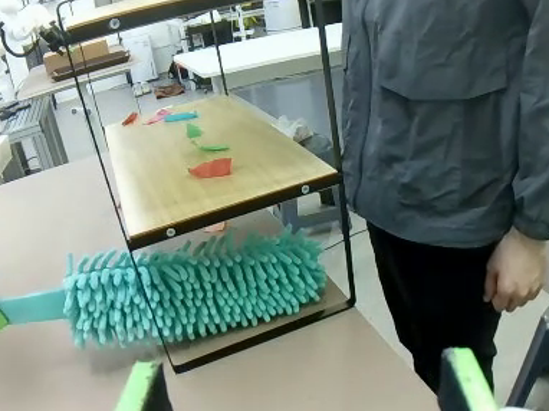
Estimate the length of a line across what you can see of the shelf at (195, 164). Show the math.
Real size ≈ 20.1 cm
Opposite edges: (117, 189), (287, 135)
Size in pixels = √((287 − 117)² + (189 − 135)²) = 178 px
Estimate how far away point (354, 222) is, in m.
2.521
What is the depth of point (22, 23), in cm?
205.2
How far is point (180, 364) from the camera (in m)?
0.512
